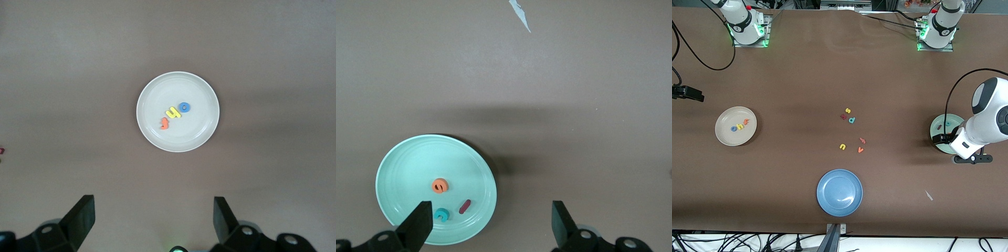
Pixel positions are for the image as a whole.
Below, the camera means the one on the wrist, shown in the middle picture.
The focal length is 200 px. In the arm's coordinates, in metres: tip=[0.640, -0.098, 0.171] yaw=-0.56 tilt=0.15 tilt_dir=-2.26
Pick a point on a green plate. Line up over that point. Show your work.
Green plate: at (399, 168)
Going straight down, the gripper lands at: (501, 141)
Offset right in the picture: about -0.172 m
Offset up in the picture: about -0.043 m
Picture right, in the arm's axes = (cos(yaw), sin(yaw)) = (cos(-0.56), sin(-0.56)) = (0.847, -0.531)
Picture up, in the arm's axes = (-sin(yaw), cos(yaw)) = (0.531, 0.847)
Move = offset right * picture right + offset up * picture up = -0.172 * (0.847, -0.531) + (-0.043) * (0.531, 0.847) = (-0.169, 0.055) m
Goal = tip + move = (0.640, -0.098) + (-0.169, 0.055) = (0.471, -0.043) m
Length of the move = sqrt((-0.169)^2 + 0.055^2) = 0.178 m
Already lined up (within 0.02 m)? 0.178 >= 0.02, so no
